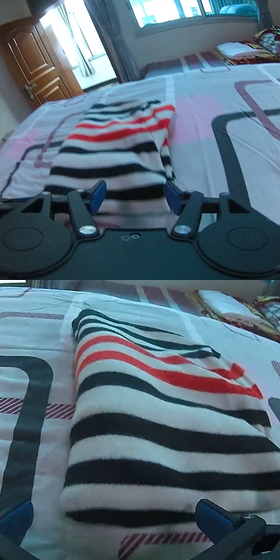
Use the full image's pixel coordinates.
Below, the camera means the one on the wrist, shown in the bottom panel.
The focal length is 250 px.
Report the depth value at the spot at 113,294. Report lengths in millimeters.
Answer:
1335
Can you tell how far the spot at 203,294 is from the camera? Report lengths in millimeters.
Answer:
1502
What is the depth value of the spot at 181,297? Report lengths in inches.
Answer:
64.8
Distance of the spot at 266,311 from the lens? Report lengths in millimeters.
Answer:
1612
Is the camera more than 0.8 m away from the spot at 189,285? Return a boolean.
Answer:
True
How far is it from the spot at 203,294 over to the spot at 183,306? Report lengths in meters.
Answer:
0.185
